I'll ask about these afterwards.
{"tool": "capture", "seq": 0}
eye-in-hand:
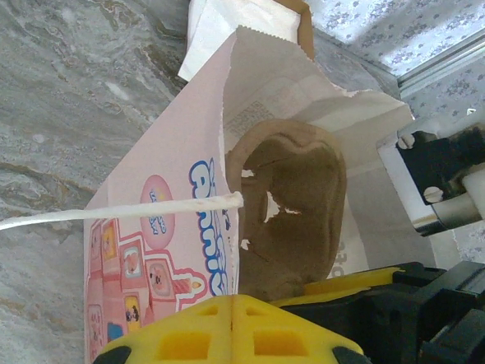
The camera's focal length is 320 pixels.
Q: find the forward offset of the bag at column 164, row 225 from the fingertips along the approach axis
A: 58 mm
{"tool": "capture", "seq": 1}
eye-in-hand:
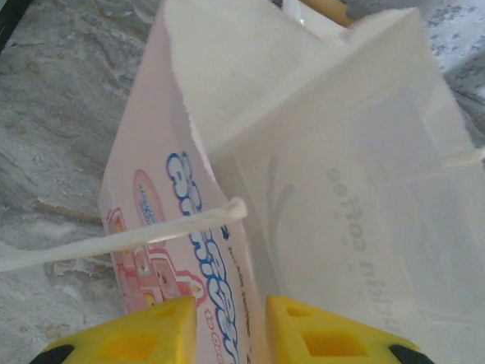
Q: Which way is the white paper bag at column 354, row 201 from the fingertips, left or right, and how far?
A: right: 71 mm
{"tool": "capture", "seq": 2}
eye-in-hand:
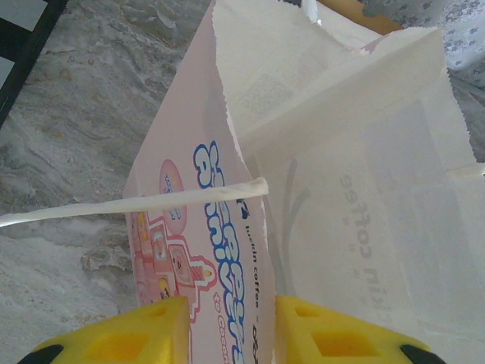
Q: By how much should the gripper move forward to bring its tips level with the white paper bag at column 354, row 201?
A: 106 mm
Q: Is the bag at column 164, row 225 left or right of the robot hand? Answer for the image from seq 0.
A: left
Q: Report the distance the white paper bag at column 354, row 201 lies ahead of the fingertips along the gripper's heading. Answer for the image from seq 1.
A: 97 mm
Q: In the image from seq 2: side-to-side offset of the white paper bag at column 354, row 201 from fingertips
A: right: 75 mm
